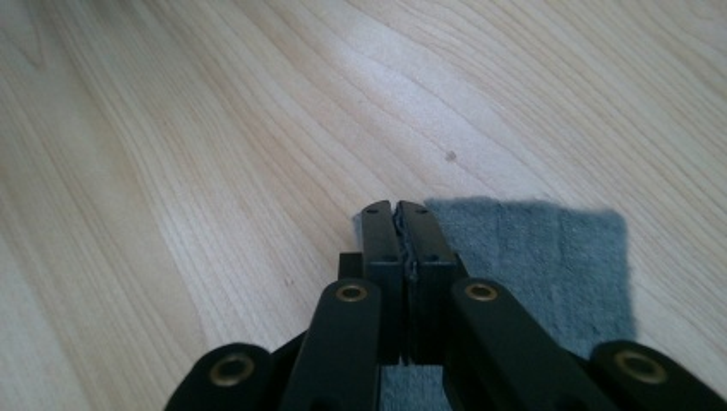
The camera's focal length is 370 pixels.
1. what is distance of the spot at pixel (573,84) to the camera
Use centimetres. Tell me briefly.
Approximately 14.6 centimetres.
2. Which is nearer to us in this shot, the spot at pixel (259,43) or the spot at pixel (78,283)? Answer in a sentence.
The spot at pixel (78,283) is closer.
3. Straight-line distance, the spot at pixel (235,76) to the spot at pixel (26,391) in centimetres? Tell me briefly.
~13.3 centimetres
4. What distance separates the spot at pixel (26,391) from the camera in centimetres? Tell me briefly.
Looks like 12.6 centimetres.
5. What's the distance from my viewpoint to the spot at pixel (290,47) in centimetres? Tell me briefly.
Roughly 15.3 centimetres.
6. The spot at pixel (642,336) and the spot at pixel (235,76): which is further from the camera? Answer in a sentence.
It would be the spot at pixel (235,76).
